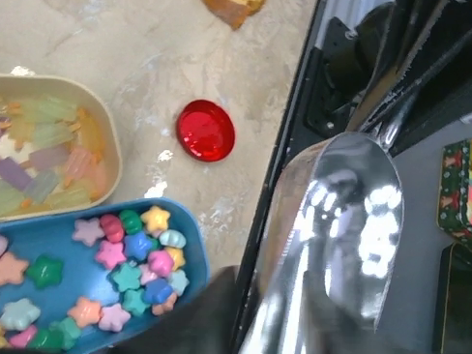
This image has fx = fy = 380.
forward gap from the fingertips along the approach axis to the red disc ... 9.9 in
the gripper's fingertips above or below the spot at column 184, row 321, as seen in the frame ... above
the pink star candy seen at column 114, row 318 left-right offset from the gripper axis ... left by 5.1 in
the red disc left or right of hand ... left
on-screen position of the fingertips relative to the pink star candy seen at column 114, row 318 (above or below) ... above
